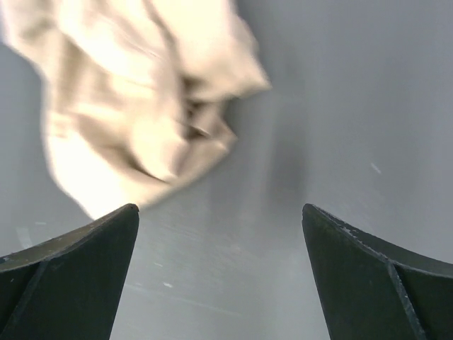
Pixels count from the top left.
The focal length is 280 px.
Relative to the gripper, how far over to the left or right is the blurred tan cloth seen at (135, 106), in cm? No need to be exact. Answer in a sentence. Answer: The side offset from the fingertips to the blurred tan cloth seen at (135, 106) works out to 7 centimeters to the left.
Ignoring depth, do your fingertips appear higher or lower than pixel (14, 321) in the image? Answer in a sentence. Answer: In the image, the fingertips appear higher than pixel (14, 321).
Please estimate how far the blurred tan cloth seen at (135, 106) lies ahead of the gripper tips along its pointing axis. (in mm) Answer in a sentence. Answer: The along-axis distance from the fingertips to the blurred tan cloth seen at (135, 106) works out to 101 millimeters.
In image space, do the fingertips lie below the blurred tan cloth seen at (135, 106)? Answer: Yes.
